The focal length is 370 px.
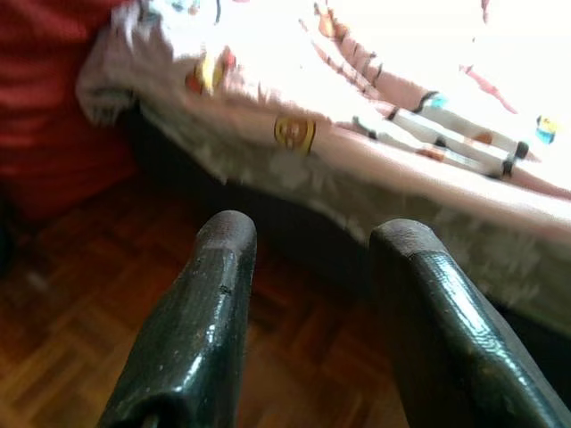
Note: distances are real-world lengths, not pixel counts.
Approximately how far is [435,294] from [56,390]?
3.035 ft

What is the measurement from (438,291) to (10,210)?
44.27 inches

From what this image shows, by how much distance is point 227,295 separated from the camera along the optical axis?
0.063 meters

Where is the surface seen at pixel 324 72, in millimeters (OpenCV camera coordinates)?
(69, -264, 667)

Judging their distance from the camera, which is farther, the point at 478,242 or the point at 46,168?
the point at 46,168

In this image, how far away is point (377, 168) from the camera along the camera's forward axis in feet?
1.650

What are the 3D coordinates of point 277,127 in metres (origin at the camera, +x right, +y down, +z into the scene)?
(-0.017, -0.153, 0.637)

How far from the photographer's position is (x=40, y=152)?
2.754 ft

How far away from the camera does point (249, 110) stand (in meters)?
0.669

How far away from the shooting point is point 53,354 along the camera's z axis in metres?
0.774

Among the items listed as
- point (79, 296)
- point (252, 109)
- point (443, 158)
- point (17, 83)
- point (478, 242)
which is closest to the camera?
point (443, 158)

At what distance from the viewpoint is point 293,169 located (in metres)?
0.691

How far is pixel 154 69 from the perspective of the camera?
0.745 meters

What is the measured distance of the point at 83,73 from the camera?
82.6cm

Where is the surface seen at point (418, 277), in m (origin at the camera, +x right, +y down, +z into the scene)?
(0.025, 0.012, 0.068)

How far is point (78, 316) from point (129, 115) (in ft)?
1.625

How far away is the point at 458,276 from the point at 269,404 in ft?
2.677

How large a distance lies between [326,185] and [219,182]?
0.297 meters

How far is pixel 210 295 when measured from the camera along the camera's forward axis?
0.202 feet

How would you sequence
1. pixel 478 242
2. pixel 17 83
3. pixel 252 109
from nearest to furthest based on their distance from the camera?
pixel 478 242 → pixel 252 109 → pixel 17 83

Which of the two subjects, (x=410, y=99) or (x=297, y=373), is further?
(x=297, y=373)

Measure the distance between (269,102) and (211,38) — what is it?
23.9cm

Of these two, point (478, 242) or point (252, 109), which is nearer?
point (478, 242)
